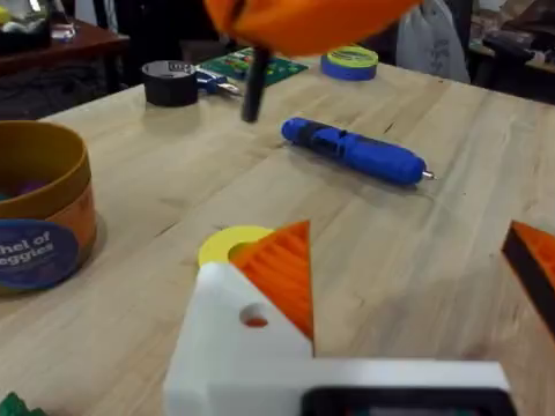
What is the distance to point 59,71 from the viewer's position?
3.39 m

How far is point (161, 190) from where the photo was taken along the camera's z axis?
50.2 cm

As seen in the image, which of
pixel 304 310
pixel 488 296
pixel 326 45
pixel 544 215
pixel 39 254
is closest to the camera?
pixel 326 45

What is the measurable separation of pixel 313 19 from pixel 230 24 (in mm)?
21

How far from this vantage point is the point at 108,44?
1.32 m

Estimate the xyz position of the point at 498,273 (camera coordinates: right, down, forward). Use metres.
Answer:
(0.224, 0.066, 0.409)

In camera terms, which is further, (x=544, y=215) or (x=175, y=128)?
(x=175, y=128)

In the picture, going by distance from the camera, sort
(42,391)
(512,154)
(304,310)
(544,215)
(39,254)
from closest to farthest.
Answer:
(304,310) < (42,391) < (39,254) < (544,215) < (512,154)

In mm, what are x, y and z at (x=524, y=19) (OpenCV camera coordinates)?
(1041, -798, 1709)

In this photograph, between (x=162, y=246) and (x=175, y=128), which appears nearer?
(x=162, y=246)

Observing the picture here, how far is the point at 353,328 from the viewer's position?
1.139 feet

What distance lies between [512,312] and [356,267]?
0.15 meters

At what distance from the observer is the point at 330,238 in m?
0.44

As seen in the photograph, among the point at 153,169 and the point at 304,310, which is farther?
the point at 153,169

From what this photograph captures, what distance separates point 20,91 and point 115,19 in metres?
0.93

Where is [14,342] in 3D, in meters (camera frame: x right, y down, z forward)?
(-0.195, 0.101, 0.329)

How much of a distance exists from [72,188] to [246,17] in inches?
11.88

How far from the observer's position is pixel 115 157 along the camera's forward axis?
1.830 feet

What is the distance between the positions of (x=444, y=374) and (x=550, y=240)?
10.6 centimetres

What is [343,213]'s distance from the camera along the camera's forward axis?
18.94 inches

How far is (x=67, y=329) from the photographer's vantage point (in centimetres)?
33.9

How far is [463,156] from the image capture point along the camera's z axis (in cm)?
61.0

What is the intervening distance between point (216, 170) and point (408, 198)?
0.802 feet
